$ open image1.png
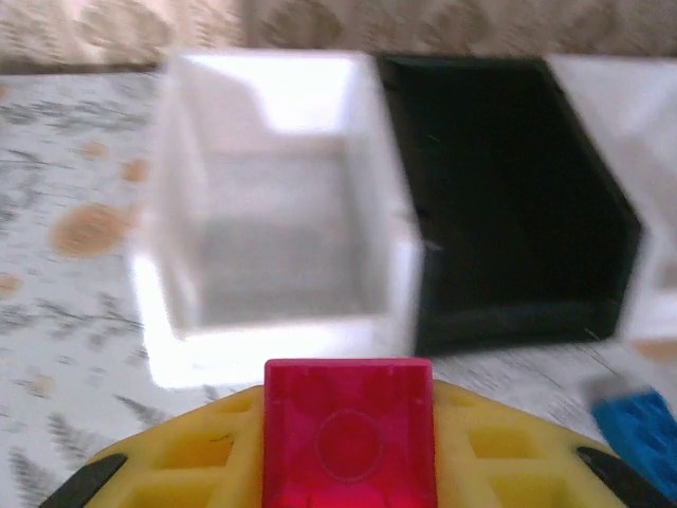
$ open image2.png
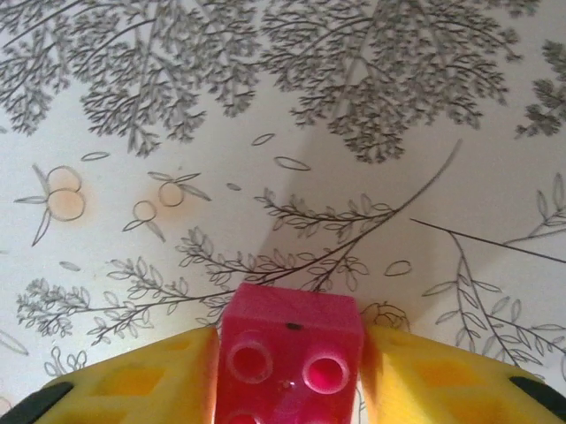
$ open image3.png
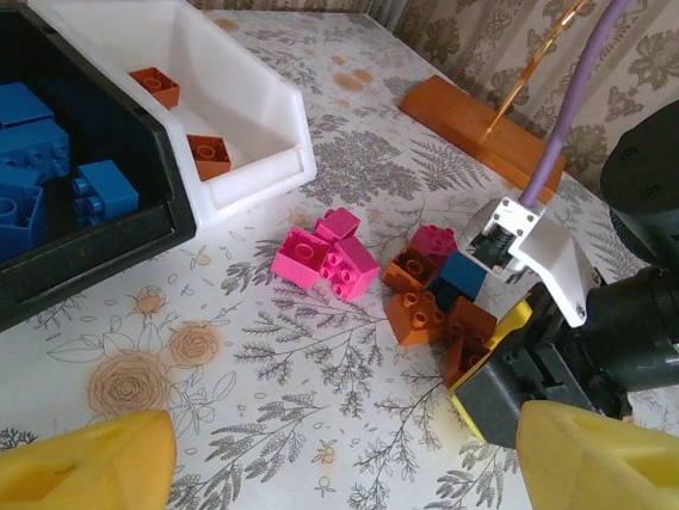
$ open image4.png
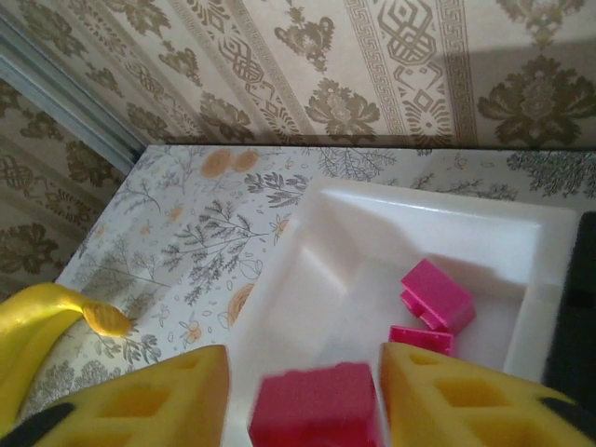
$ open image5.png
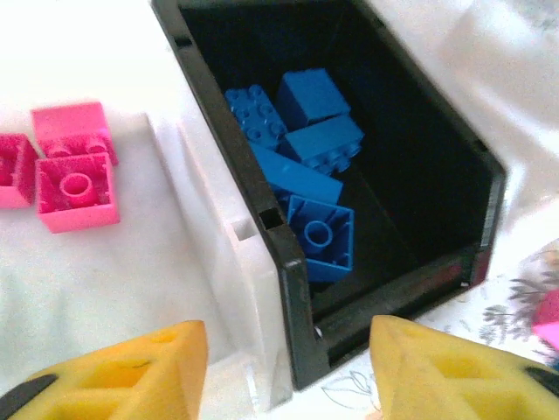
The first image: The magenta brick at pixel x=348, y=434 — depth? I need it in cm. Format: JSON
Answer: {"value_cm": 7}
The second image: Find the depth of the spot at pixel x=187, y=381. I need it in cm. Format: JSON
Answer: {"value_cm": 6}
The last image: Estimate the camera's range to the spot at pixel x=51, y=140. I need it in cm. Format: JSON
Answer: {"value_cm": 16}
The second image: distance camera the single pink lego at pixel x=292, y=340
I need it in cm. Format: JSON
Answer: {"value_cm": 7}
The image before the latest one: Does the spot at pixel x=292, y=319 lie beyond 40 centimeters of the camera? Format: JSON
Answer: {"value": false}
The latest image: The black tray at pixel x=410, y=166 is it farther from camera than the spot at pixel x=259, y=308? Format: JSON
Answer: {"value": true}
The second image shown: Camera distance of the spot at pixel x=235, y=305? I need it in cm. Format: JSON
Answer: {"value_cm": 8}
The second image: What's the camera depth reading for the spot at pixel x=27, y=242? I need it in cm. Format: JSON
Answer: {"value_cm": 10}
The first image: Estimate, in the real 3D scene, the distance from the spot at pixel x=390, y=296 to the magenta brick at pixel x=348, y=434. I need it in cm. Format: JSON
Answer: {"value_cm": 13}
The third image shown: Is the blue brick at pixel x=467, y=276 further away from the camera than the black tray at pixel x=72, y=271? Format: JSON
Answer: {"value": true}
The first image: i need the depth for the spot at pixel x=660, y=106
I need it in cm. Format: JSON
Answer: {"value_cm": 31}
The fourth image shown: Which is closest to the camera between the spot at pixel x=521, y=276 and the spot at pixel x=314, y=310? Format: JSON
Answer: {"value": "spot at pixel x=521, y=276"}
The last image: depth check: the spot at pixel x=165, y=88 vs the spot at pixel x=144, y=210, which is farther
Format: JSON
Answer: {"value": "spot at pixel x=144, y=210"}
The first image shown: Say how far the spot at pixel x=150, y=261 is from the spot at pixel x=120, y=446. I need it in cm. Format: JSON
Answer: {"value_cm": 11}
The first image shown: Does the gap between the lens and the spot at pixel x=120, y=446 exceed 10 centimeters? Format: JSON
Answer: {"value": false}
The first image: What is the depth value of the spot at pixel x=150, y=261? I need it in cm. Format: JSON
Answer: {"value_cm": 17}
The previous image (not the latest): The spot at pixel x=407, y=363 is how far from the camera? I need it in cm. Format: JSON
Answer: {"value_cm": 8}
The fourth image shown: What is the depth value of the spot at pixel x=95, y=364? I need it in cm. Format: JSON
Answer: {"value_cm": 31}
